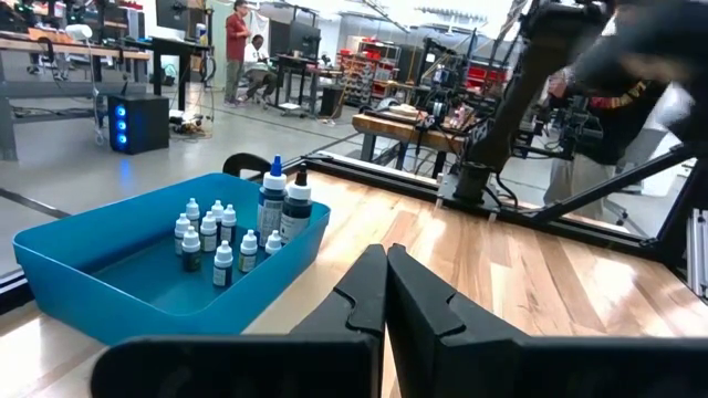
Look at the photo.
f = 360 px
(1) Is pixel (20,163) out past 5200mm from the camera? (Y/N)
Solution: N
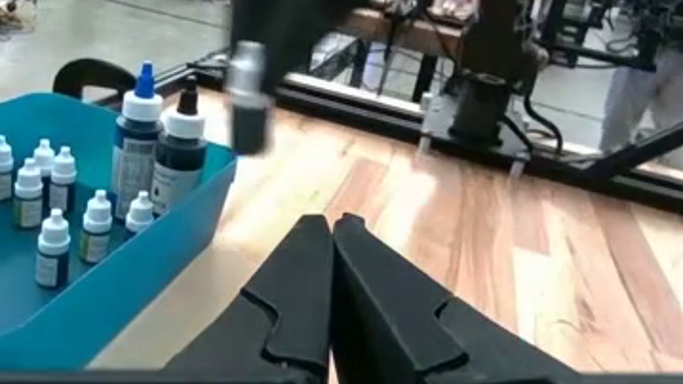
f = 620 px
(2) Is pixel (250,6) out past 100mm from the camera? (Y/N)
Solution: Y
